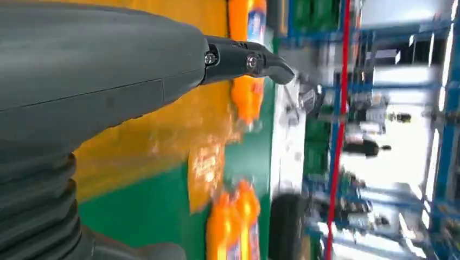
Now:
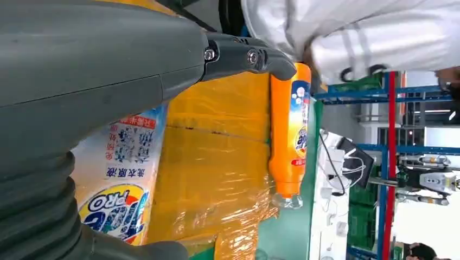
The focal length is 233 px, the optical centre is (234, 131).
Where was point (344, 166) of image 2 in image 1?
[300, 98]
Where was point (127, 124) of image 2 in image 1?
hidden
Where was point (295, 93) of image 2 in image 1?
[252, 22]
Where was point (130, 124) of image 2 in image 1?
hidden
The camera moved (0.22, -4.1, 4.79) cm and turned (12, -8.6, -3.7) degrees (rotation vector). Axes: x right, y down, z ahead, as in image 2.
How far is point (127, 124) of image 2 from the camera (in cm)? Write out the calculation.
Same point in image 1: hidden, so can't triangulate
Depth ~ 17.9 cm
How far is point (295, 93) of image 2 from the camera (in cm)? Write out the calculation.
Same point in image 1: (252, 22)
Lens distortion: small
With the camera's turn undone = (252, 22) rotated by (-12, 8.6, 3.7) degrees = (291, 77)
Parallax in y = 77 - 93 = -16 px
Pixels from centre = 77 - 131 = -54 px
Depth = (focal length * move down - pixels from centre * move ahead) / parallax = (233 * (-4.1) - (-54) * 4.79) / (-16) = (-955.3 - (-258.66)) / (-16) = -696.64 / (-16) = 43.5 cm
